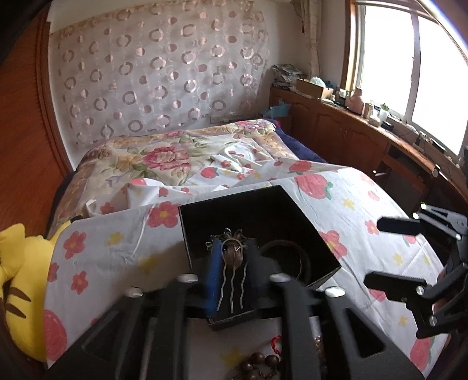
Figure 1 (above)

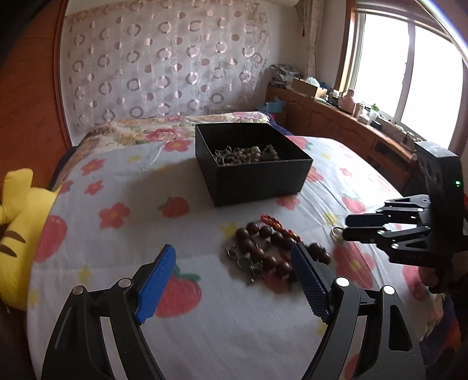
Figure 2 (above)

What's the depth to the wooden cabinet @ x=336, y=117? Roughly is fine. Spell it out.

forty-nine inches

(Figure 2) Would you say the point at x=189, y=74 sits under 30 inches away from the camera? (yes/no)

no

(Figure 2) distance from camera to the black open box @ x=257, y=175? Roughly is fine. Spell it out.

eight inches

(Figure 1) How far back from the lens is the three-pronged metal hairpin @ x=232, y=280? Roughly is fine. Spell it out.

seven inches

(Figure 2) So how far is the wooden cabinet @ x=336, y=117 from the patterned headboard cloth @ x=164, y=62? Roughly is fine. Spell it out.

sixty-nine inches

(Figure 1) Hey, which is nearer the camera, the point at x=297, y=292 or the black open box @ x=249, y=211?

the point at x=297, y=292

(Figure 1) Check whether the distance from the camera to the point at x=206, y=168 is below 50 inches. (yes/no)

yes

